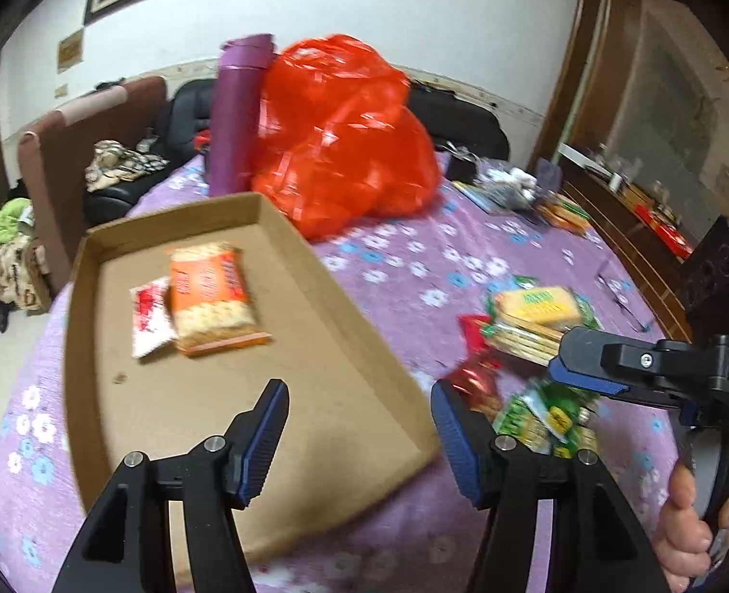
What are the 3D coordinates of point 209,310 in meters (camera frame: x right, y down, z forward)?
(-0.110, 0.009, 0.189)

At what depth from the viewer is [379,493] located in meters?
0.12

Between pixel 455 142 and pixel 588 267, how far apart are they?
1230 mm

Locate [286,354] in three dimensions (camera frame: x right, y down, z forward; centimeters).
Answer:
(-5.6, 4.2, 20.5)

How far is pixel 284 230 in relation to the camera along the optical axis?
272 mm

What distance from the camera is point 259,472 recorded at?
0.07m

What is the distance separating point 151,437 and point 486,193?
0.59m

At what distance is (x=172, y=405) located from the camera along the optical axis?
0.15 meters

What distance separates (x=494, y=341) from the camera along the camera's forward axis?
22.8cm

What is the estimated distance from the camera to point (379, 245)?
328 mm

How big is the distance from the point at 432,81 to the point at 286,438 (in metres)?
1.83

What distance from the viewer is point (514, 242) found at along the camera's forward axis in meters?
0.40

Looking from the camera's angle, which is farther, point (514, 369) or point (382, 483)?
point (514, 369)

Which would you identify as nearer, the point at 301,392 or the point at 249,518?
the point at 249,518

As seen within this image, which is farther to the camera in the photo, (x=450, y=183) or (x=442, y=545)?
(x=450, y=183)

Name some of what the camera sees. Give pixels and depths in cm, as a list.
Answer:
- cardboard tray (343, 320): 21.9 cm

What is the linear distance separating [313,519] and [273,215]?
268 mm

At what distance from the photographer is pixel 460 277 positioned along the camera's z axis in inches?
12.34
